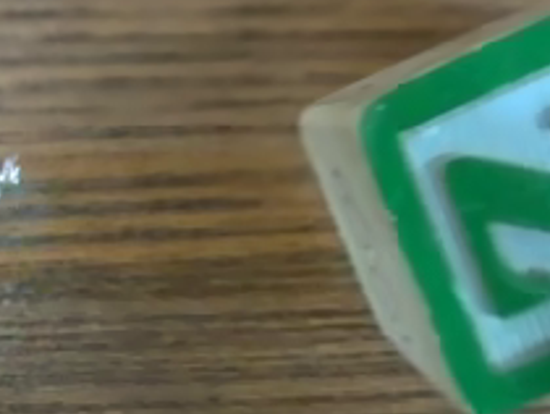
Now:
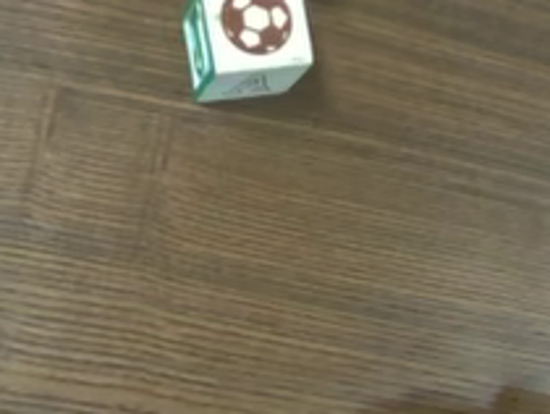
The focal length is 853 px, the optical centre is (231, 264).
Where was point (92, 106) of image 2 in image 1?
out of view
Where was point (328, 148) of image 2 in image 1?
out of view
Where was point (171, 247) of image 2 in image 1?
out of view
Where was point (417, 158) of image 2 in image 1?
out of view
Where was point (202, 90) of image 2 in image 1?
out of view
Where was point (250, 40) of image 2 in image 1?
out of view
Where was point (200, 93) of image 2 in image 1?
out of view
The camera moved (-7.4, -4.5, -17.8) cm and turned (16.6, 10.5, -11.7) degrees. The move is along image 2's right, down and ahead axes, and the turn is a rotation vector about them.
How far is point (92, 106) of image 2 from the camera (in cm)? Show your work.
Same point in image 1: out of view, so can't triangulate
Estimated depth ≈ 26.4 cm
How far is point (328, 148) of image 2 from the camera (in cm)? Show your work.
Same point in image 1: out of view, so can't triangulate
Estimated depth ≈ 28.1 cm
